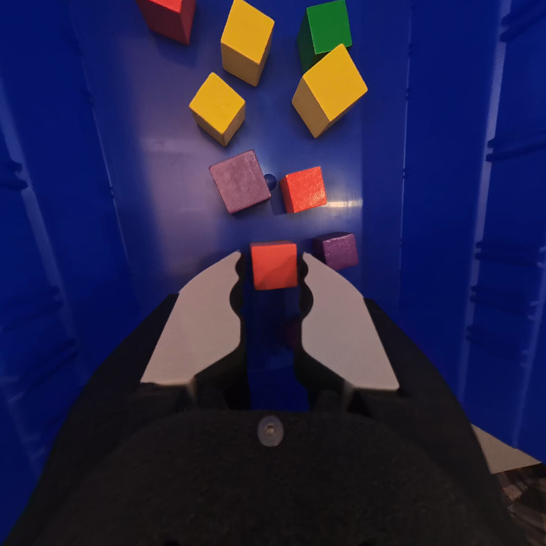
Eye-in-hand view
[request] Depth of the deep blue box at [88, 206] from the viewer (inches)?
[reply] 4 inches
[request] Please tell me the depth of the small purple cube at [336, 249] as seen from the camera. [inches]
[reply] 5 inches
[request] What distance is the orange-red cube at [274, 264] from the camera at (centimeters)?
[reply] 13 centimeters
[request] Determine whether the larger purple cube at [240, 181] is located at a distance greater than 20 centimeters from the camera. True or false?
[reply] false
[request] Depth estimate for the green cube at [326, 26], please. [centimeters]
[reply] 11 centimeters
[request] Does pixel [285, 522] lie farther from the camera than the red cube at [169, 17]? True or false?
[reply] false
